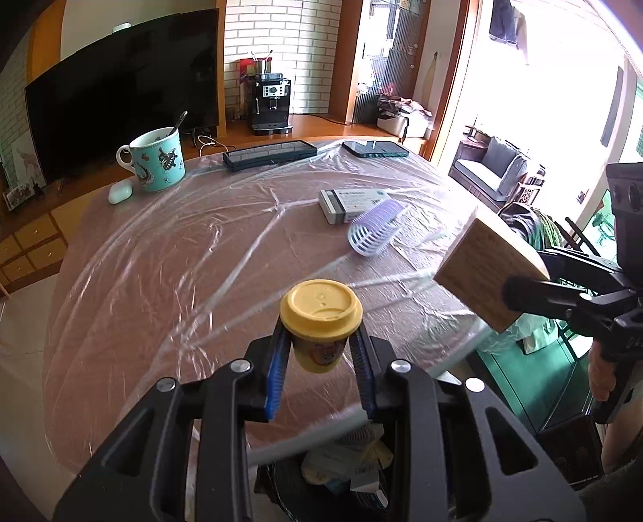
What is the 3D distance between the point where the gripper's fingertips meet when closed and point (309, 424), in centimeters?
7.7

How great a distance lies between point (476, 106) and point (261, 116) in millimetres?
2715

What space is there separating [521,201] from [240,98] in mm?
2498

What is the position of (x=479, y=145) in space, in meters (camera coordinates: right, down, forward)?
(1.736, -1.261, 2.036)

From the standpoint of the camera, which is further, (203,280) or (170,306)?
(203,280)

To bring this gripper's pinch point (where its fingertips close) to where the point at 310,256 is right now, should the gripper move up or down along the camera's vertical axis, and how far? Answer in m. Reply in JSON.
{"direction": "up", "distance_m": 0.041}

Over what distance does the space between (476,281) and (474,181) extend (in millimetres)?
2344

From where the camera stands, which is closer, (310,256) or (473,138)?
(310,256)

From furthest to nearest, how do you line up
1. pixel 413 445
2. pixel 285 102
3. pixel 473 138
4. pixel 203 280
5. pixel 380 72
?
pixel 473 138 → pixel 380 72 → pixel 285 102 → pixel 203 280 → pixel 413 445

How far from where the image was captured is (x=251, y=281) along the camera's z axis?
0.723 feet

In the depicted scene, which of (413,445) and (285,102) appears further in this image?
(285,102)

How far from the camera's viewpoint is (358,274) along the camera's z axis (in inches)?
9.43

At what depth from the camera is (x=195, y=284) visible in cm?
20.9

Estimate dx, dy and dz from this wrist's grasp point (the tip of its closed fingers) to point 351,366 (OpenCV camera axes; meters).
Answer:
(0.025, 0.045, 0.046)

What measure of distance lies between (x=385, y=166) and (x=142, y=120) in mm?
1323

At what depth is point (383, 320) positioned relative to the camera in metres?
0.21

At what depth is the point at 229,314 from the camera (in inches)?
7.67

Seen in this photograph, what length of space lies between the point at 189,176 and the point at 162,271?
198 mm

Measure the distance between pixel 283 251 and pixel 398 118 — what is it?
153.1 cm

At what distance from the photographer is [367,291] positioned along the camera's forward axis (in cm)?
22.7

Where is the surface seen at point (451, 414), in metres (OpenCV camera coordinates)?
(0.044, 0.050, 0.062)

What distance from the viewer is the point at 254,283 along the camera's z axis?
21.9 cm

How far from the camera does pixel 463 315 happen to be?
0.22m

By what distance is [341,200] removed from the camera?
0.30 m

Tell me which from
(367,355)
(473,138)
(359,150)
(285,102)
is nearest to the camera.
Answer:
(367,355)

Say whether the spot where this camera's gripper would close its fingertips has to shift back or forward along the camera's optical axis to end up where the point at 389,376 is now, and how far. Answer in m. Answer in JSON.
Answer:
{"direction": "back", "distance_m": 0.057}

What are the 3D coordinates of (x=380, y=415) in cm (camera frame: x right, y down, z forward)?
(1.9, 4.8, 6.4)
